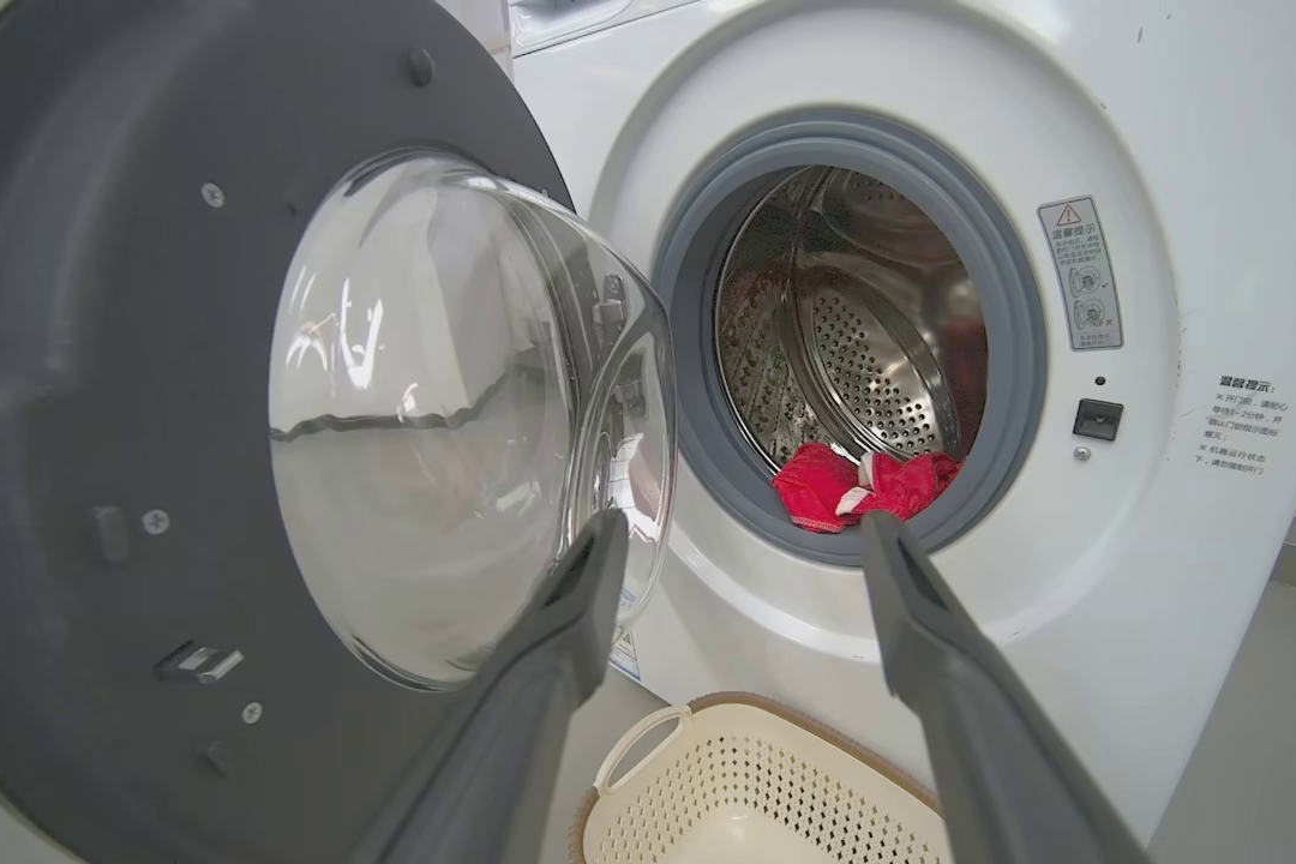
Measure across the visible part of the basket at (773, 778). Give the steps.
Actual span ~ 27.2 cm
Opposite edges: (597, 778), (911, 778)
Apparent span = 911 - 597 = 314 px
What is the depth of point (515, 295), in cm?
30.9
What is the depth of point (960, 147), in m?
0.337
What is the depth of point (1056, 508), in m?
0.375
